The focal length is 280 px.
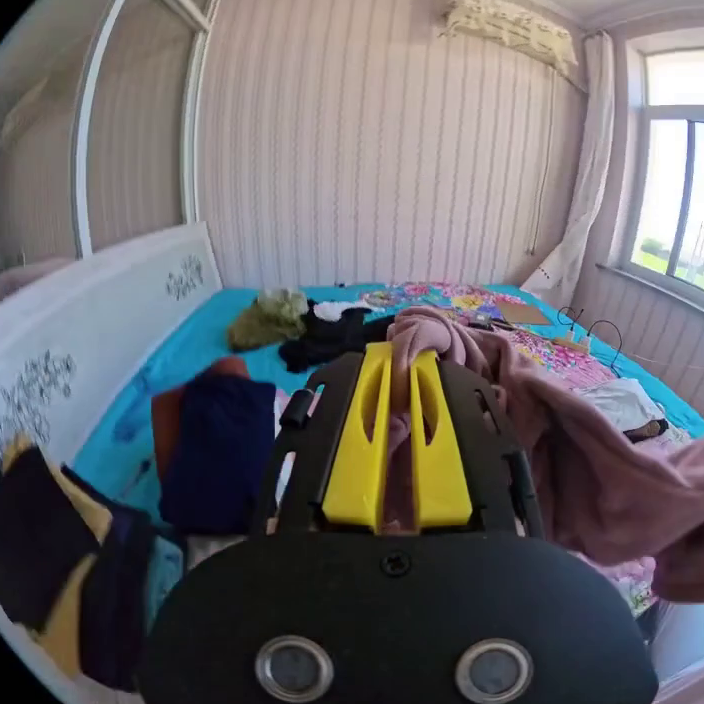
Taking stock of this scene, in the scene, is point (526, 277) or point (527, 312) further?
point (526, 277)

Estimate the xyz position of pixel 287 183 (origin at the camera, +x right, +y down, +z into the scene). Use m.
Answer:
(-0.496, -1.162, 1.759)

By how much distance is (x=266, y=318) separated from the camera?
145.6cm

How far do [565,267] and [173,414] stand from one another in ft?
8.69

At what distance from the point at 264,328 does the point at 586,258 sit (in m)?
2.53

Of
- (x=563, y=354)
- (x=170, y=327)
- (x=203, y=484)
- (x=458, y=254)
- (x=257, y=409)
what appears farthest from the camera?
(x=458, y=254)

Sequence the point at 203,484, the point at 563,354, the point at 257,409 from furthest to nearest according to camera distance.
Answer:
the point at 563,354 > the point at 257,409 > the point at 203,484

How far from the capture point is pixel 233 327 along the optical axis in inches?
53.88

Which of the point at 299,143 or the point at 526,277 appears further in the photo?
the point at 526,277

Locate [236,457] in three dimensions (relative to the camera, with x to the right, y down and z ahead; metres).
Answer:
(-0.252, 0.221, 0.560)

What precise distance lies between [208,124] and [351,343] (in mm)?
1893

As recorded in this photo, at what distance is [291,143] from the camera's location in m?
1.61

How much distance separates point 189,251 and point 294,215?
0.77 metres

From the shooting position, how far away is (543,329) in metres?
1.39

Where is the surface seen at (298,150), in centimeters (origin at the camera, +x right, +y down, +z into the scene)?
(-42.7, -136.6, 164.2)

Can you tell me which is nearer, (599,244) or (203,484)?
(203,484)

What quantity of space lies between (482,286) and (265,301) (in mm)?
1626

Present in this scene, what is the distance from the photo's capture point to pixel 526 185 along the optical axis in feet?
5.63

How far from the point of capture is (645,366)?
127.4 centimetres

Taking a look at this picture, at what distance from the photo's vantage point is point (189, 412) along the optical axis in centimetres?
62.8

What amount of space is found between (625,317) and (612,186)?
3.538 ft

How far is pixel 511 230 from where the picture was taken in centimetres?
191.9

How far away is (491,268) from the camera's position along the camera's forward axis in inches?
82.36
